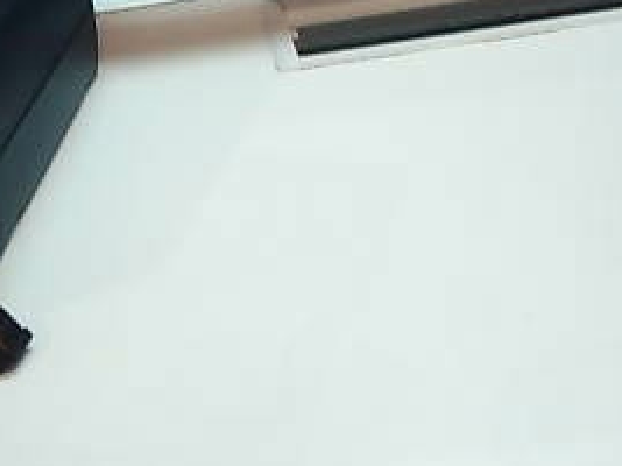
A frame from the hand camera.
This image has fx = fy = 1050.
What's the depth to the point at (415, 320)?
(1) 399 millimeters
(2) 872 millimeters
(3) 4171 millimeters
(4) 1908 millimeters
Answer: (1) 399 millimeters
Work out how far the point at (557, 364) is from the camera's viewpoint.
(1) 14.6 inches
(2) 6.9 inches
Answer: (1) 14.6 inches
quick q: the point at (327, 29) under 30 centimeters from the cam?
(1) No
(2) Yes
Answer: (1) No
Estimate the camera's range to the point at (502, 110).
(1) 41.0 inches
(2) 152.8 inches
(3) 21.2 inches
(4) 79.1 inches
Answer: (3) 21.2 inches
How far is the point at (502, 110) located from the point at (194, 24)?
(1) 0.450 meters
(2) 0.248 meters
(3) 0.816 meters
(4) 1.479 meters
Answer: (2) 0.248 meters
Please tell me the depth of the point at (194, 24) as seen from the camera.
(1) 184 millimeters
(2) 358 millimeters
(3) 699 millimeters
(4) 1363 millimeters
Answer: (3) 699 millimeters
